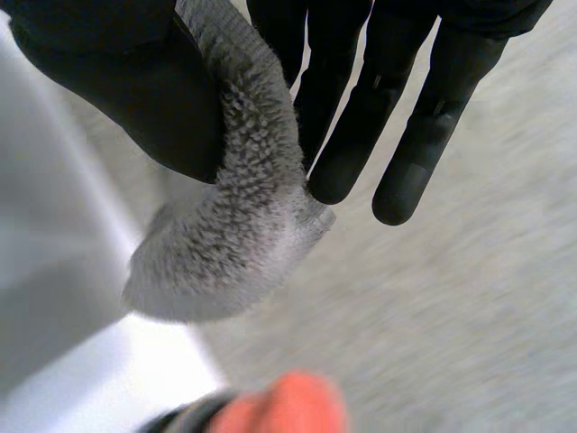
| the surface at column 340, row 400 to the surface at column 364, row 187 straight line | 35 cm. |
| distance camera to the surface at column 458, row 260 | 55 cm. |
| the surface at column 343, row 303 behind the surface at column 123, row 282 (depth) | 11 cm. |
